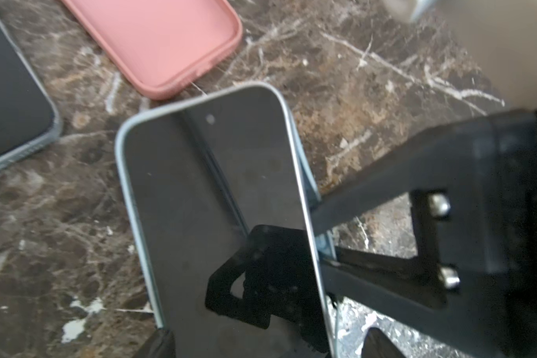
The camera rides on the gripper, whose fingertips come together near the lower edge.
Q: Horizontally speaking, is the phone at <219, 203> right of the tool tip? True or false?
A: false
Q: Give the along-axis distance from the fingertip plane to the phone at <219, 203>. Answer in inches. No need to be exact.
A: 1in
